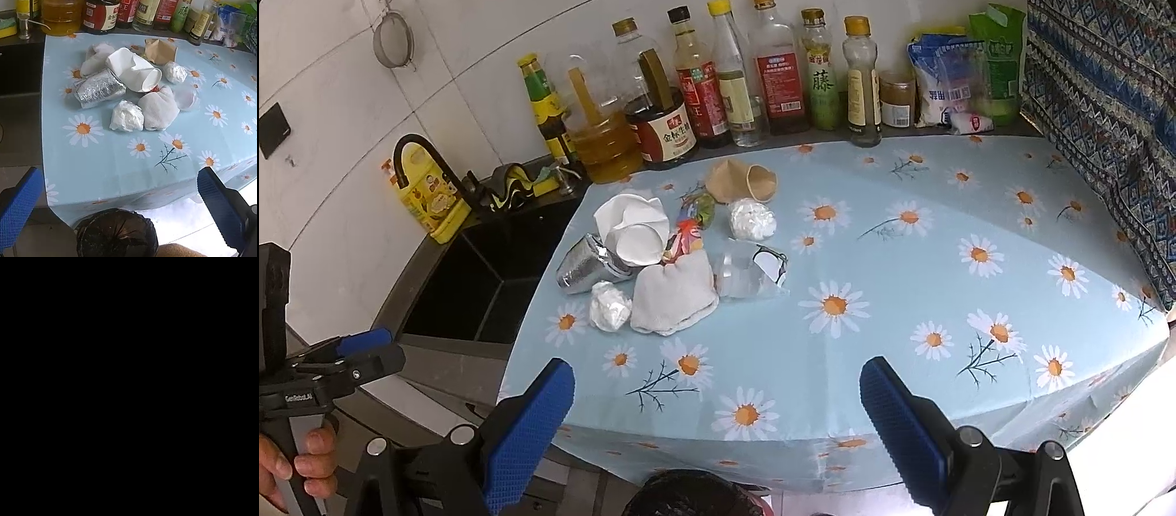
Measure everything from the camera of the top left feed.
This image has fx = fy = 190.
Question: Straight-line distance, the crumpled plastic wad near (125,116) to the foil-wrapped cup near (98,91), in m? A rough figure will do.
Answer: ~0.06 m.

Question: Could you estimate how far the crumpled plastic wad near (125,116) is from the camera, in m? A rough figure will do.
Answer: ~0.32 m.

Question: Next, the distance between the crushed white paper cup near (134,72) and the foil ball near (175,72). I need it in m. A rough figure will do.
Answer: ~0.13 m.

